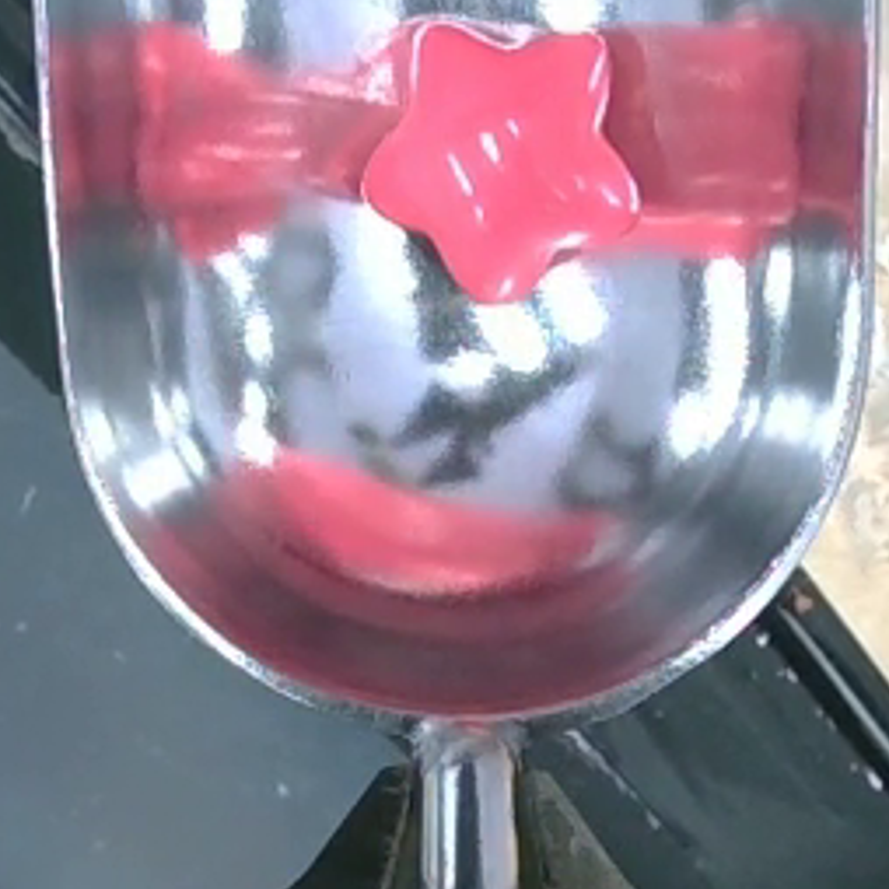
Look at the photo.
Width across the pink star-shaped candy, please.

0.9in

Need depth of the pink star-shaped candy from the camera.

4.7in

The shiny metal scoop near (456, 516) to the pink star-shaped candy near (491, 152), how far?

1.2in

